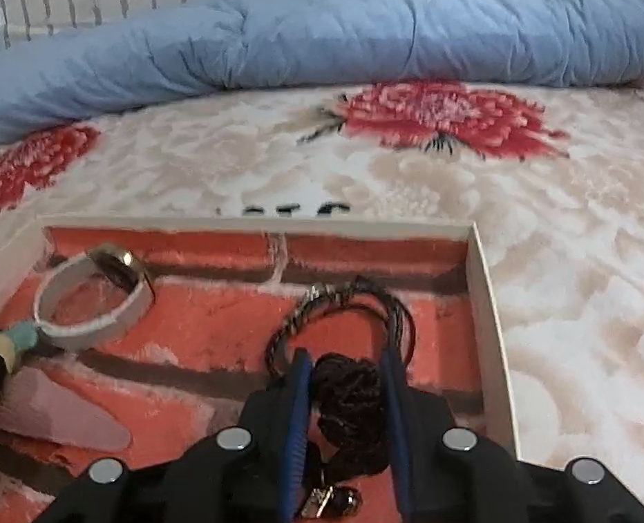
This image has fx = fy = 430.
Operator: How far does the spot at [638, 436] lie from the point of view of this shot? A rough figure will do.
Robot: 15 cm
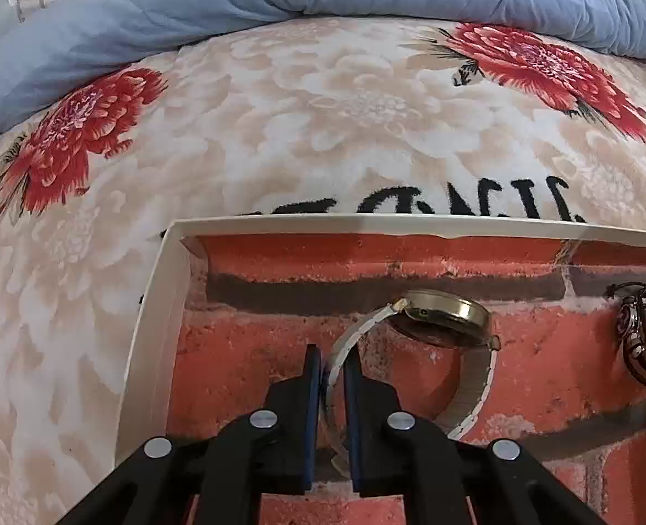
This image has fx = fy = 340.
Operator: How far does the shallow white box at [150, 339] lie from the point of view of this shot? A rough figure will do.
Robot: 13 cm
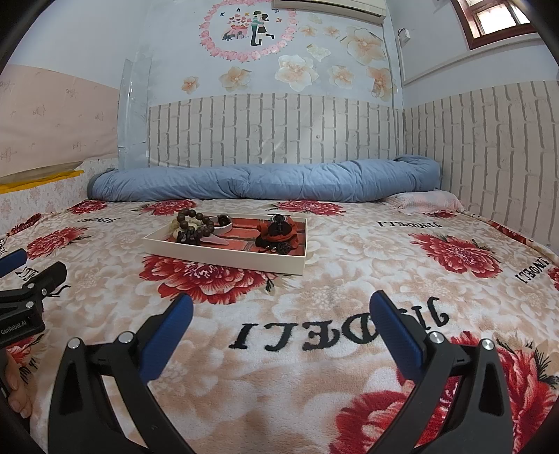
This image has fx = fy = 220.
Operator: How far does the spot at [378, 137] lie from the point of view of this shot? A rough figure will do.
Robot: 130 cm
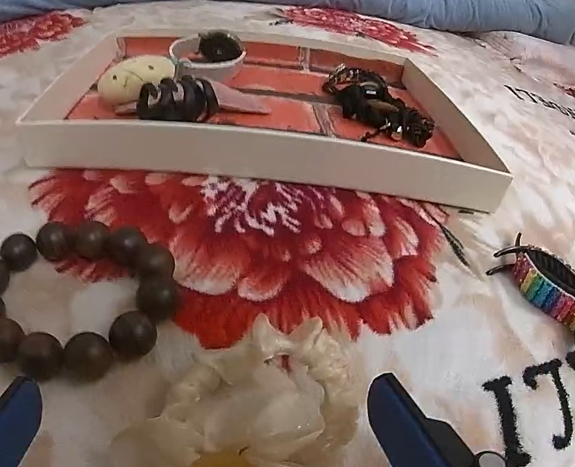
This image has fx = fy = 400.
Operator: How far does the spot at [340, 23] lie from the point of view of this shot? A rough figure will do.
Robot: 64 cm
